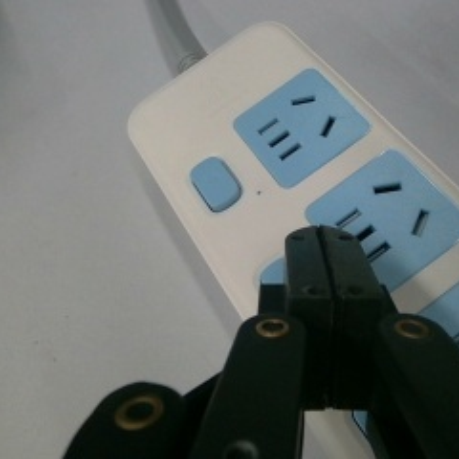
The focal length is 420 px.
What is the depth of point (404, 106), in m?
0.16
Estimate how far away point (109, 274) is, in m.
0.16
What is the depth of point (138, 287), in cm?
15.7
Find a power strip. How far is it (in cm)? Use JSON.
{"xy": [274, 155], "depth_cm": 13.1}
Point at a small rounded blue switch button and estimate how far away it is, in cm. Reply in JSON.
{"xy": [215, 180], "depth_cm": 13.0}
